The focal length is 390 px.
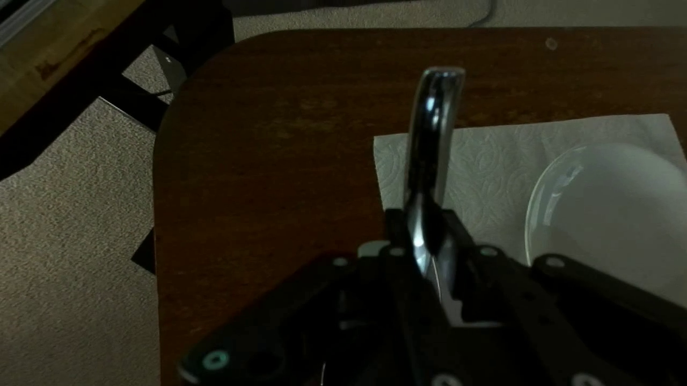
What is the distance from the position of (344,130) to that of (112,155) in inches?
34.41

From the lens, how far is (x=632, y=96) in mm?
434

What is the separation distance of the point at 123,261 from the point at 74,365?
0.791 feet

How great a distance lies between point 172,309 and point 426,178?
229mm

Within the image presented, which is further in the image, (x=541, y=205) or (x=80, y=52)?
(x=541, y=205)

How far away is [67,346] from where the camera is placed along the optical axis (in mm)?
885

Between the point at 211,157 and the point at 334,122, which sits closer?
the point at 211,157

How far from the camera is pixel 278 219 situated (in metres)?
0.326

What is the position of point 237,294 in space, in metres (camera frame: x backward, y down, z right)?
(-0.304, 0.077, -0.083)

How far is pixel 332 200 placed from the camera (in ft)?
1.110

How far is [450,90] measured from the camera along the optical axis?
0.147m

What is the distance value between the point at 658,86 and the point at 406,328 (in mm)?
520

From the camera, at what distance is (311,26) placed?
3.906 ft

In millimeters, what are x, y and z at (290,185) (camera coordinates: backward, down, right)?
(-335, -8, -46)

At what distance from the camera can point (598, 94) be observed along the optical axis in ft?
1.398

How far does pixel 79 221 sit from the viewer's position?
3.119 ft

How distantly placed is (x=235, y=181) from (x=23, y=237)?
89.0 centimetres

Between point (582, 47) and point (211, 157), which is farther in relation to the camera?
point (582, 47)

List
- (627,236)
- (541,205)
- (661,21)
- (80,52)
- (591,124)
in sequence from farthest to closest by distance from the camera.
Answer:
(661,21), (591,124), (627,236), (541,205), (80,52)

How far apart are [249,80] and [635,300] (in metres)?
0.324

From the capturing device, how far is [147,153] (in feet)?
3.348

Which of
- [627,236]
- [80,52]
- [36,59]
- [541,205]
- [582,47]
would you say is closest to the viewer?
[36,59]

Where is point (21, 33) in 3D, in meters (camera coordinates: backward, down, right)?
(-0.273, -0.112, -0.223)
